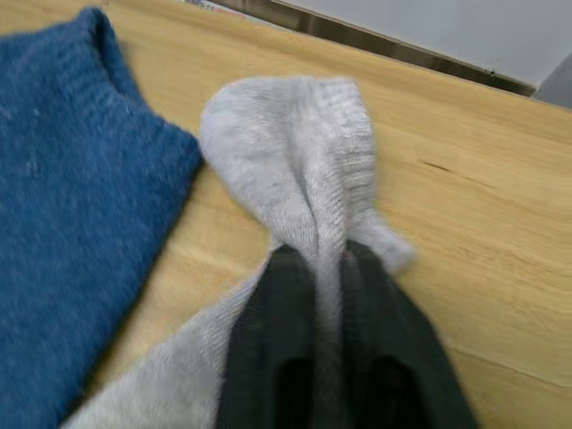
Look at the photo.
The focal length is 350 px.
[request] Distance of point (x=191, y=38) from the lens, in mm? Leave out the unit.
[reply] 158
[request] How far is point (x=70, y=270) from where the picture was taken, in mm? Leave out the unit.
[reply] 107
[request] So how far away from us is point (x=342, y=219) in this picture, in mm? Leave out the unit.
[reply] 97
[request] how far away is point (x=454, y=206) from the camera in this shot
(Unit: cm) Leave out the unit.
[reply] 13.0
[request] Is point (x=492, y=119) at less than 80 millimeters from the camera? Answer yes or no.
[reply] No.
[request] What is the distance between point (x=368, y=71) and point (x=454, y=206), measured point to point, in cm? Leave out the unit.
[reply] 6.9
